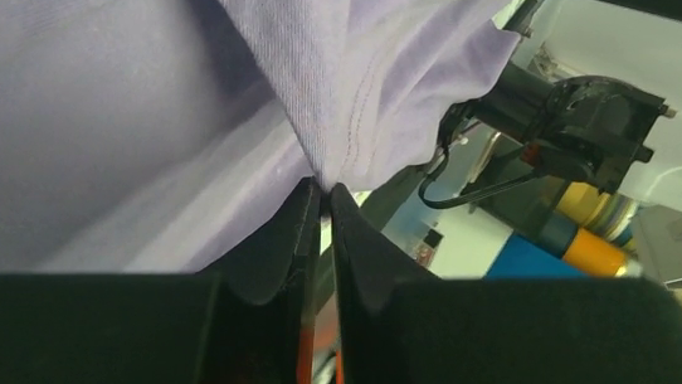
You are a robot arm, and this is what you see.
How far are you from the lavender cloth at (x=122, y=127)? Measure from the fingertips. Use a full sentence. The distance separating the lavender cloth at (x=122, y=127) from the fingertips is 5.9 cm.
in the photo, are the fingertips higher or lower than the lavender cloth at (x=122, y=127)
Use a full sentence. In the photo, the fingertips appear lower than the lavender cloth at (x=122, y=127).
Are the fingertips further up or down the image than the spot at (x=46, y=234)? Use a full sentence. The fingertips are further up in the image.
